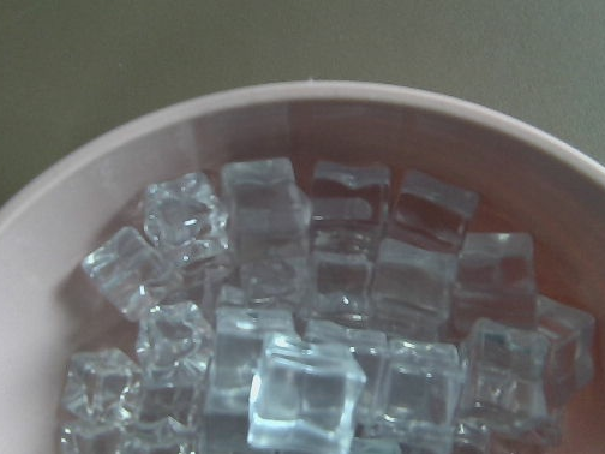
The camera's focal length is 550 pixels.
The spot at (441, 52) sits 20.0 cm from the camera.
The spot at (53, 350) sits 17.0 cm from the camera.
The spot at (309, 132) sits 13.3 cm from the camera.
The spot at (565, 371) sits 16.5 cm from the camera.
